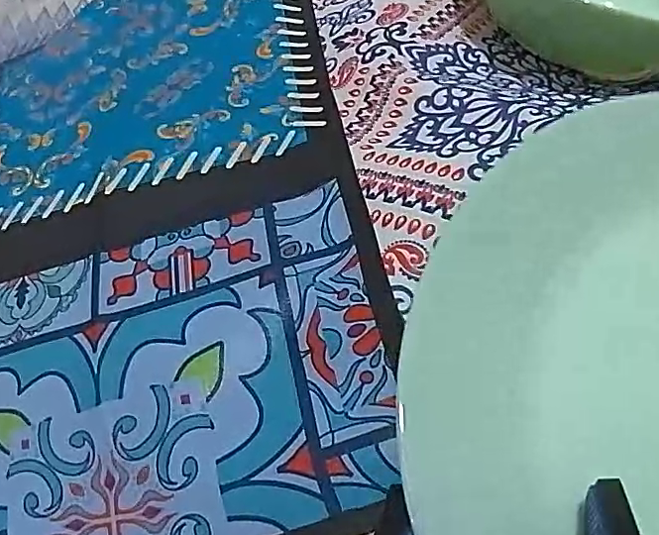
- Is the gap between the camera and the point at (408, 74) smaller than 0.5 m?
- Yes
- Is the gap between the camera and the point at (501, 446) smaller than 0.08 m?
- No
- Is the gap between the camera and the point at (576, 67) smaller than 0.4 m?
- Yes
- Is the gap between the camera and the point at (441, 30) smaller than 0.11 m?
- No
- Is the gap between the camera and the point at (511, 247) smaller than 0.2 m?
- Yes
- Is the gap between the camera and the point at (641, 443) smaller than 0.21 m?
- Yes
